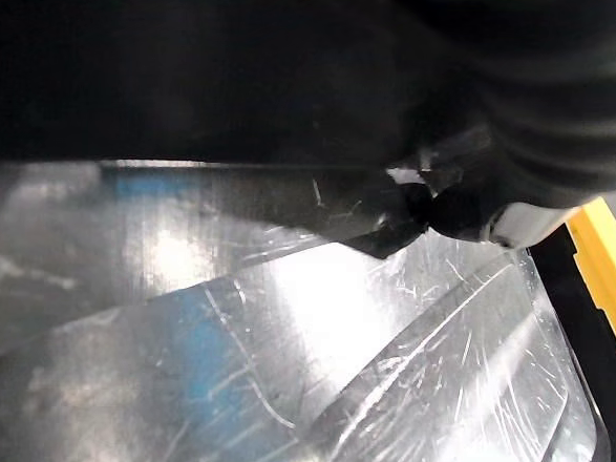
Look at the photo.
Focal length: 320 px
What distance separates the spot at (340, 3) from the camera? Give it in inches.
Estimated at 1.5 inches.

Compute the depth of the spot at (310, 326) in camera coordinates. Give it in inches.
Its depth is about 2.7 inches.

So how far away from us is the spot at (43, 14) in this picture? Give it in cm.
It's about 3.1 centimetres away.

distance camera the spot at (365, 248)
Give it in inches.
Roughly 3.4 inches.

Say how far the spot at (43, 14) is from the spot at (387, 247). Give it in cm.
About 8.3 centimetres.

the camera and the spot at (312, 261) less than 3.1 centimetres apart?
no

